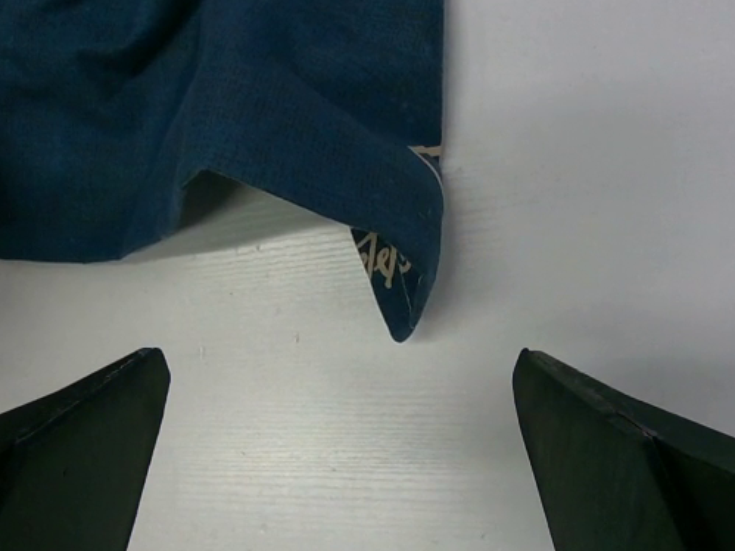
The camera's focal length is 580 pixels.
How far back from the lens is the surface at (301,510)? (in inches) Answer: Around 11.5 in.
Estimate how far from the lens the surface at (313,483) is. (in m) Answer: 0.291 m from the camera.
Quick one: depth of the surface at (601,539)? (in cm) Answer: Roughly 10.0 cm.
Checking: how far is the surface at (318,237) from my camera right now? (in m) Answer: About 0.293 m from the camera.
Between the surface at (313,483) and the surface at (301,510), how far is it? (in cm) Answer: They're about 1.5 cm apart.
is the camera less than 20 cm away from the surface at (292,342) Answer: no
